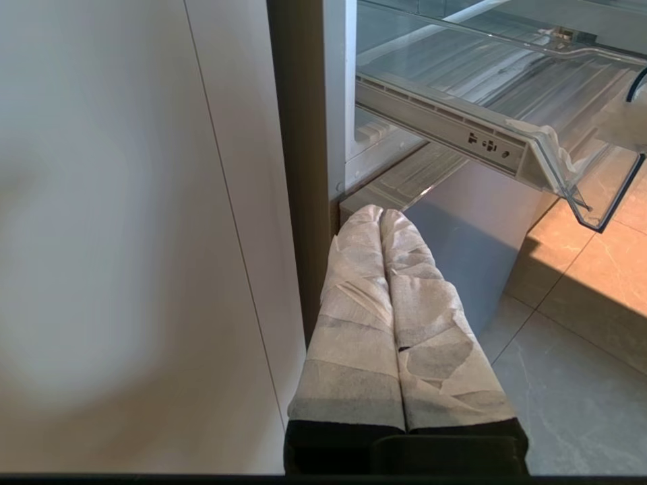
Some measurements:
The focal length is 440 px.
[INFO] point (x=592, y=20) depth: 65.9 cm
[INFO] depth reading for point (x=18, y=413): 35.5 cm
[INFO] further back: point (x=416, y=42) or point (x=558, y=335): point (x=558, y=335)
